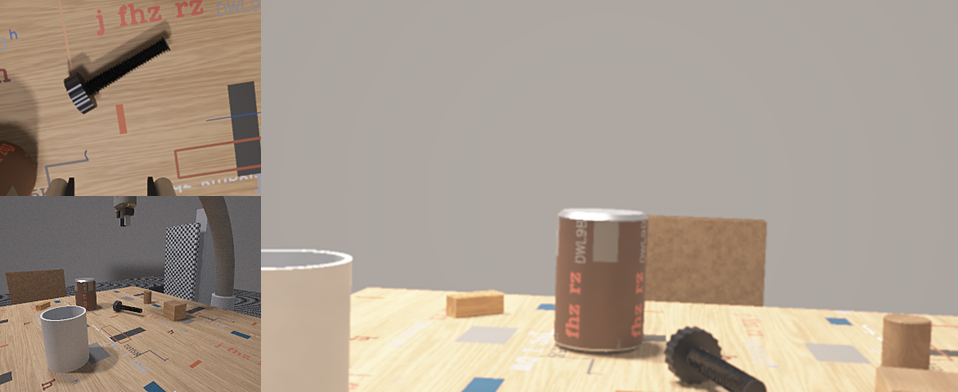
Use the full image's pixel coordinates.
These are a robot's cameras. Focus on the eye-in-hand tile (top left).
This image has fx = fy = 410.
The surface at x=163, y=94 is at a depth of 409mm.
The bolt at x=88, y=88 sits 380mm from the camera.
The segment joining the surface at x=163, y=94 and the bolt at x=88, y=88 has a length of 78mm.
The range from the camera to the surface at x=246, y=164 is 428mm.
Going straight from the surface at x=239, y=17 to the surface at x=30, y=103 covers 222mm.
